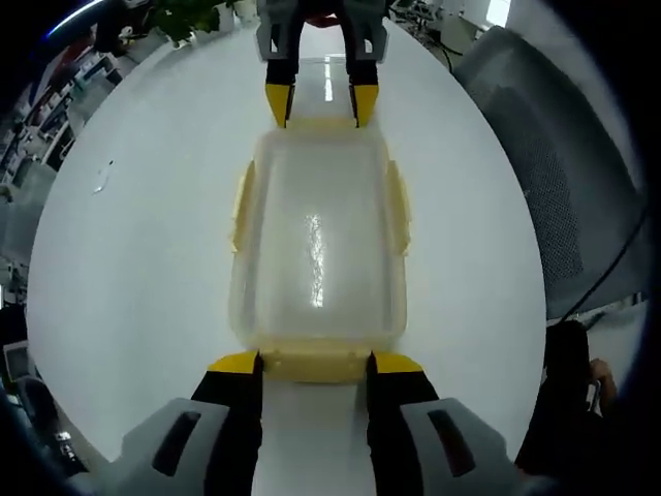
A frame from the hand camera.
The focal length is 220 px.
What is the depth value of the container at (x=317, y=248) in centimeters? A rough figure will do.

14 cm.

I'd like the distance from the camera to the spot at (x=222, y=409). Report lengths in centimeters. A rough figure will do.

6 cm.

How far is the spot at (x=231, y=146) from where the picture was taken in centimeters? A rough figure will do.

19 cm.

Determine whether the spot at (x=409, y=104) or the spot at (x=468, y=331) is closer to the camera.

The spot at (x=468, y=331).

